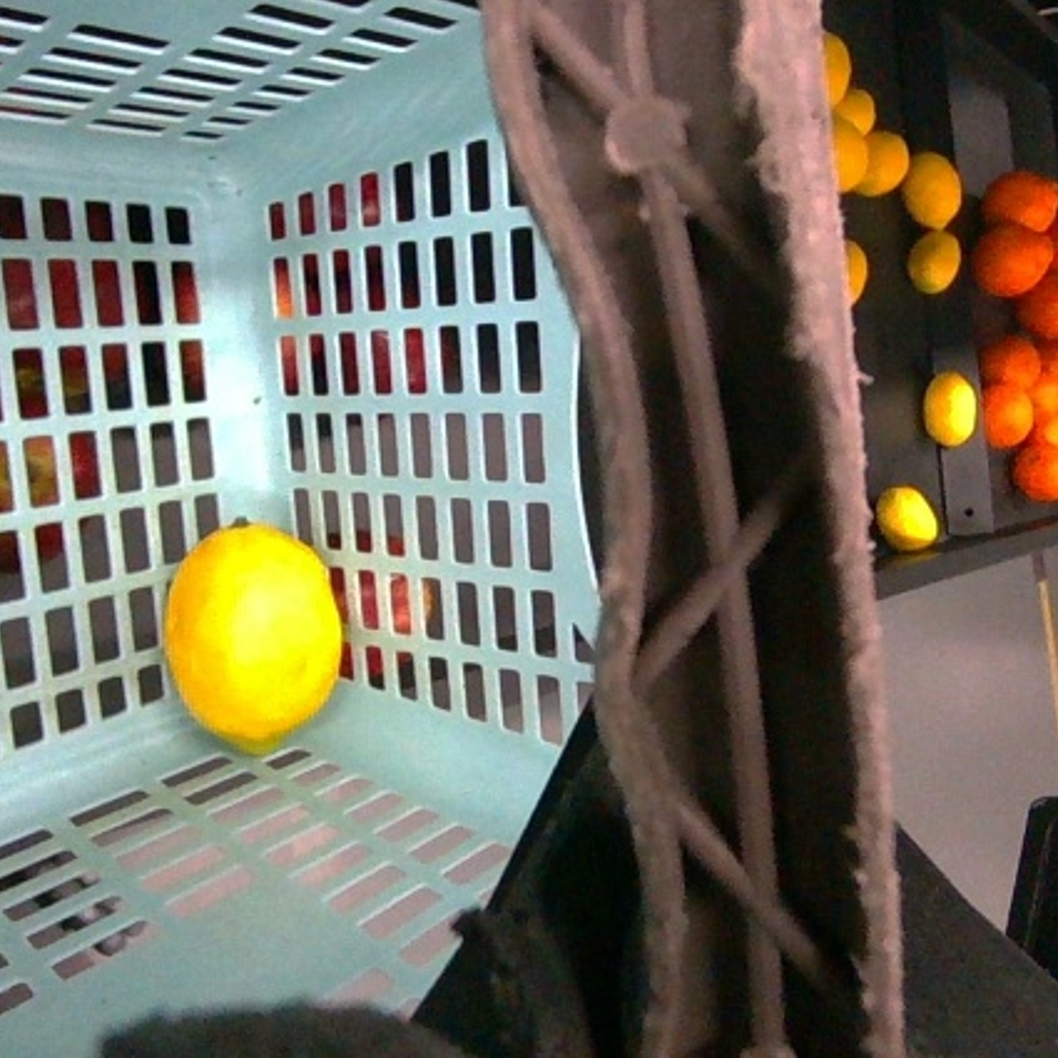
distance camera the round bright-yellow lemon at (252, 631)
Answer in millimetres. 270 mm from the camera.
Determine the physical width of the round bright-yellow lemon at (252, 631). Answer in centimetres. I'd estimate 5.9 cm.
